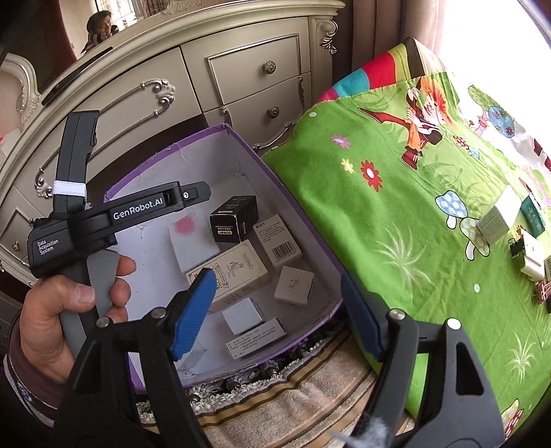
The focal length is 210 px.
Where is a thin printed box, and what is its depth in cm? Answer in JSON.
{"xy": [255, 338], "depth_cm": 21.4}
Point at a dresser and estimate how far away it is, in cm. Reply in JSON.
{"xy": [241, 68], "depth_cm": 32.4}
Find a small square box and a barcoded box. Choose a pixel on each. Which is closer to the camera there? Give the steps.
Small square box: pixel (294, 286), depth ≈ 23.7 cm
Barcoded box: pixel (279, 241), depth ≈ 27.3 cm
Comparison: 23.7 < 27.3
Answer: small square box
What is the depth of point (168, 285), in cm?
28.6
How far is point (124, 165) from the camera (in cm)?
35.3
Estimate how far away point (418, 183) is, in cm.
21.4
